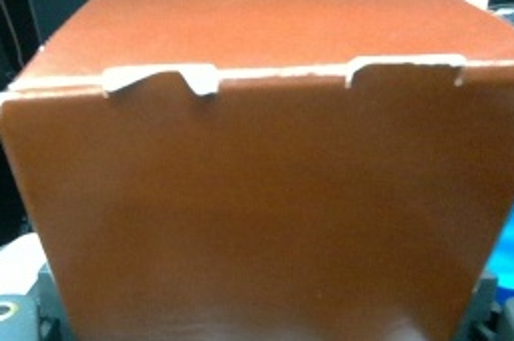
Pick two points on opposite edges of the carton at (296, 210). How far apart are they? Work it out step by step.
Real span ≈ 6.0 cm
Edge pixels: (29, 210), (508, 210)
Apparent span = 508 - 29 = 479 px
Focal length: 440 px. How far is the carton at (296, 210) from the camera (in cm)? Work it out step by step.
Distance = focal length * real span / apparent span = 440 * 6.0 / 479 = 5.5 cm
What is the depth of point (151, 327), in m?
0.07
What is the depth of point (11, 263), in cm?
64.3
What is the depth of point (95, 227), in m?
0.06
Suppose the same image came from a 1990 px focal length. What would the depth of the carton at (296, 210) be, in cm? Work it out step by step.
Distance = focal length * real span / apparent span = 1990 * 6.0 / 479 = 24.9 cm
